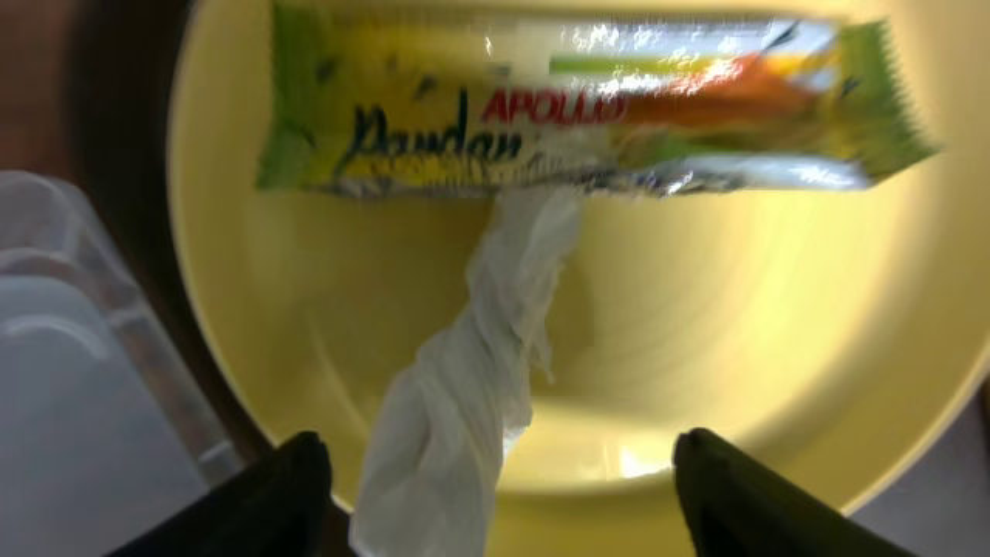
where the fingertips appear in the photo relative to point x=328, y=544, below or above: above
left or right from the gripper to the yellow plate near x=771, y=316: right
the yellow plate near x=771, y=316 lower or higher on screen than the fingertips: higher
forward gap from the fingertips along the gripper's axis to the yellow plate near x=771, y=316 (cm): 4
